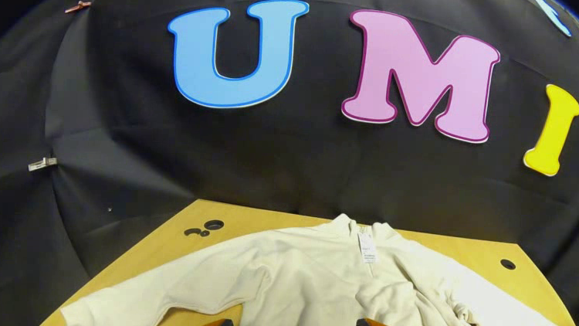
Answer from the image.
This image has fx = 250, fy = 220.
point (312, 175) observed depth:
61.5 cm.
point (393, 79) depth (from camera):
45.9 cm.
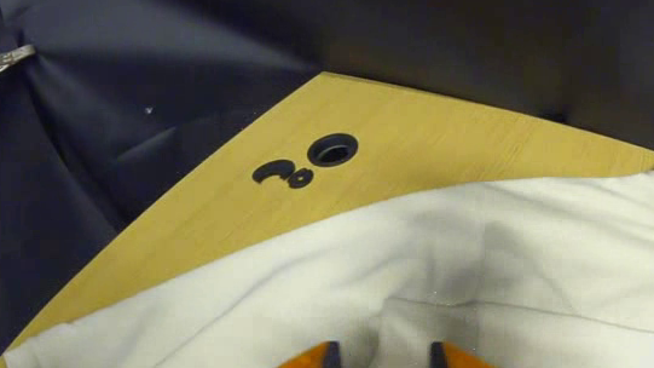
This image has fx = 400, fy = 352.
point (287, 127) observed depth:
47.6 cm.
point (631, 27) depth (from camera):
20.1 cm.
